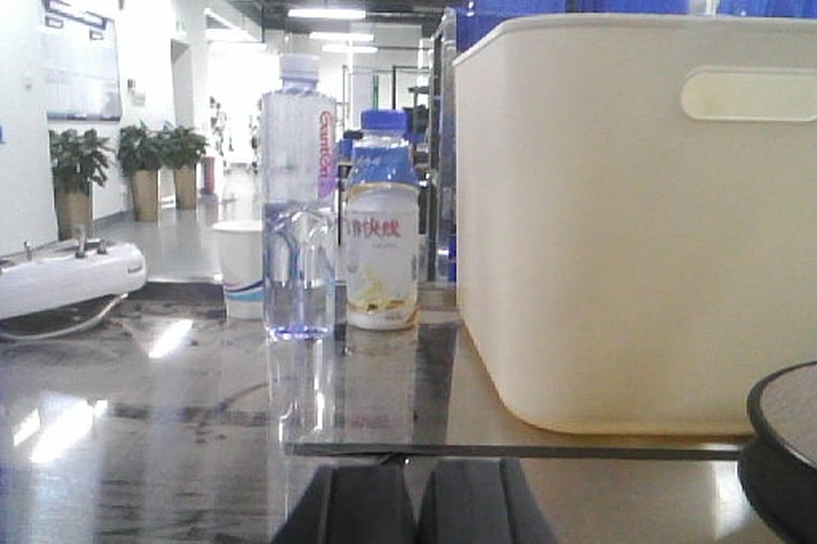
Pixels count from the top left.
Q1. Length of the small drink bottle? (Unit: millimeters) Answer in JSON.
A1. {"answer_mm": 184}

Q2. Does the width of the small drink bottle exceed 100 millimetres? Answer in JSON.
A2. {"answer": false}

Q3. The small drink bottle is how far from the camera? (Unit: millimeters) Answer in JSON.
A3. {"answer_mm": 645}

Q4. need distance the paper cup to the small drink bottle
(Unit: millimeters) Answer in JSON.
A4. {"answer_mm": 131}

